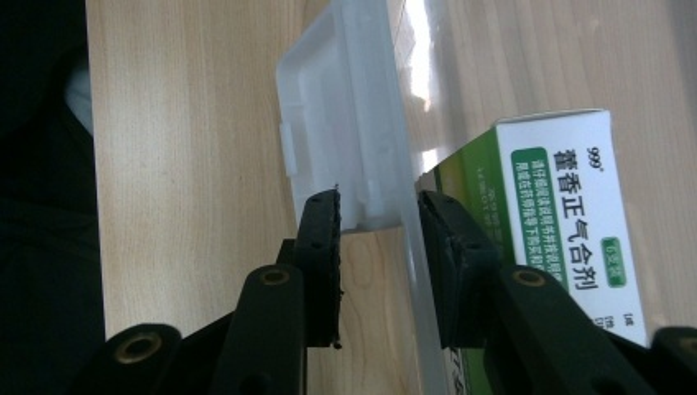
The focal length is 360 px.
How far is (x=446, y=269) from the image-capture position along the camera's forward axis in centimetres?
7.9

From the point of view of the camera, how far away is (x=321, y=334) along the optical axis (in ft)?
0.257

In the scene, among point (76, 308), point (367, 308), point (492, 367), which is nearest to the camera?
point (492, 367)

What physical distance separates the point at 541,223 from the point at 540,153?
0.017 metres

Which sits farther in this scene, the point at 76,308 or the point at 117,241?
the point at 76,308

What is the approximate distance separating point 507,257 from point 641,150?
0.516 feet

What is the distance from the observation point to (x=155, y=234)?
0.597ft

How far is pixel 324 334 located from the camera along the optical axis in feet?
0.257

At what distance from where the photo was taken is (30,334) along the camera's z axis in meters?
0.219

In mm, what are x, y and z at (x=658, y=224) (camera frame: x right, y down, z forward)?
(156, 14, 178)

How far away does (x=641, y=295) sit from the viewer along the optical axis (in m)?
0.175

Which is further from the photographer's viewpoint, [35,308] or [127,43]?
[35,308]

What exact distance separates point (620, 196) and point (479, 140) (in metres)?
0.036

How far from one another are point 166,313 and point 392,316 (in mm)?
113

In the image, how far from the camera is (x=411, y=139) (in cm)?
18.6

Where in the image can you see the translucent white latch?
(346, 124)

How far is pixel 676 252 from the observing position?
177 mm

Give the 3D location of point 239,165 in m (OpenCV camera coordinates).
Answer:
(-0.056, -0.016, 0.185)
